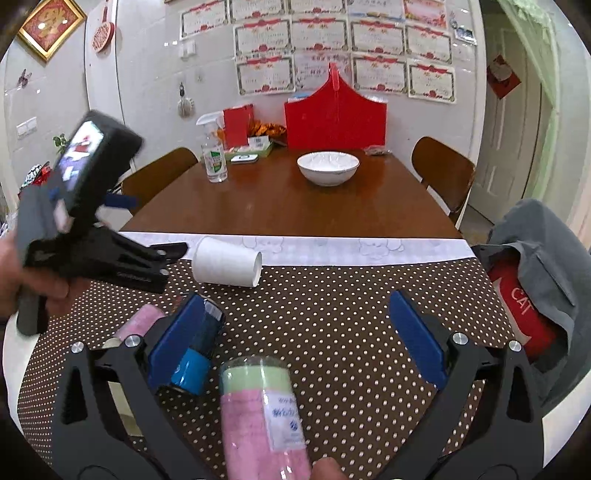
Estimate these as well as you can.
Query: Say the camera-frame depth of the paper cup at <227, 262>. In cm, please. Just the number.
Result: 29.8
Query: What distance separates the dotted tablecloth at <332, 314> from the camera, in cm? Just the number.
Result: 27.4
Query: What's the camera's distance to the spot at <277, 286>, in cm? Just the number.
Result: 32.0
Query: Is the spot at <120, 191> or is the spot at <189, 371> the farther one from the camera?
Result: spot at <120, 191>
